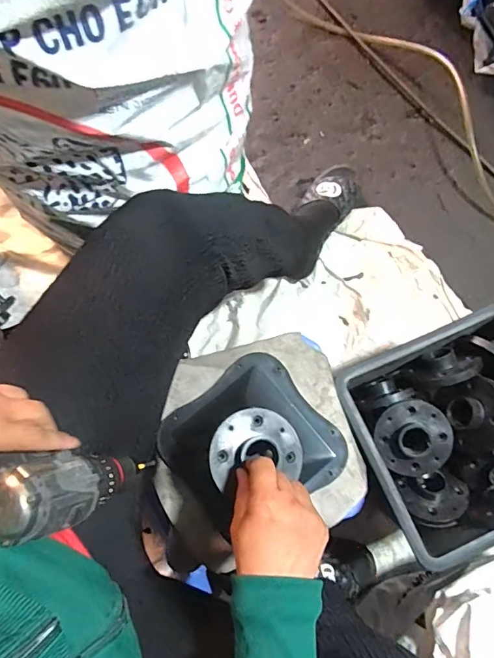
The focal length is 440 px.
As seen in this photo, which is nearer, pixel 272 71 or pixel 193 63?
pixel 193 63

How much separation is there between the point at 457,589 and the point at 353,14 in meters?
1.149

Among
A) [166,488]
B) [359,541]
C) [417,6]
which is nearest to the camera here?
[166,488]

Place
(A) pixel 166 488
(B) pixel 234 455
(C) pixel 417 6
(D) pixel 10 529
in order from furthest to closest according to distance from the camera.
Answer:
(C) pixel 417 6 → (A) pixel 166 488 → (B) pixel 234 455 → (D) pixel 10 529

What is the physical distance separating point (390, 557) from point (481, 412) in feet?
1.093

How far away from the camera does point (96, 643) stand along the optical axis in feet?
0.996

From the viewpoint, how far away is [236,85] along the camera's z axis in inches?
22.44

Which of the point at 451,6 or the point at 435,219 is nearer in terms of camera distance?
the point at 435,219

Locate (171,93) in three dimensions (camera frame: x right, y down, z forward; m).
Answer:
(-0.080, -0.249, 0.486)

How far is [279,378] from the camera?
0.553m

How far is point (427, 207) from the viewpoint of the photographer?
0.905m

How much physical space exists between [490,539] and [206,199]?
51.9 centimetres

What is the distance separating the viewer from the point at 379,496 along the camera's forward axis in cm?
70.9

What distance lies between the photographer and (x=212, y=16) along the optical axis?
1.489 feet

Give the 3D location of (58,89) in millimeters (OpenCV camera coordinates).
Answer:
(-179, -226, 435)

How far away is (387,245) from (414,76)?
0.411 meters

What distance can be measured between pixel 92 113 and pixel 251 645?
0.503 metres

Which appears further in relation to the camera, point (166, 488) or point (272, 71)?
point (272, 71)

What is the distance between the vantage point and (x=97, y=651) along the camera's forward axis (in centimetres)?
30.1

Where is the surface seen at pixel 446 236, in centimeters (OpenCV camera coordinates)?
(39.9, -18.4, 89.6)

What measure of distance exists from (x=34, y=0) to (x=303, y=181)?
0.640 meters

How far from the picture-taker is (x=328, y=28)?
102.8 cm

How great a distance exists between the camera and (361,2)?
105.0 centimetres
